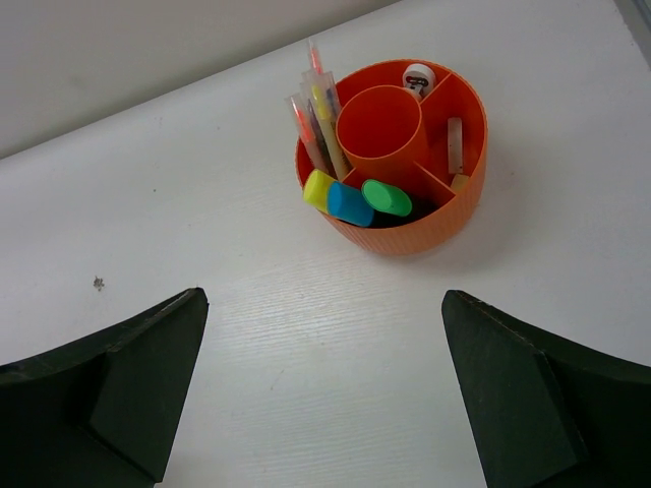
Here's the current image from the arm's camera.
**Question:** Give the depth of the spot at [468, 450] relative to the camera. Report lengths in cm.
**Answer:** Approx. 30.2 cm.

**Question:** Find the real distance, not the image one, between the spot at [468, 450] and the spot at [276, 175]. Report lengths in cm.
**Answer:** Approx. 31.9 cm.

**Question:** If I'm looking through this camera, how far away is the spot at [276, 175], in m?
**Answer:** Approx. 0.448 m.

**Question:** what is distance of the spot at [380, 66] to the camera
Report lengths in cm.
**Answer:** Approx. 33.2 cm.

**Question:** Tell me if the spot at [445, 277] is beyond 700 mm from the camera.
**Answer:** No.

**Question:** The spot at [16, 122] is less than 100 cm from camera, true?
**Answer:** Yes.

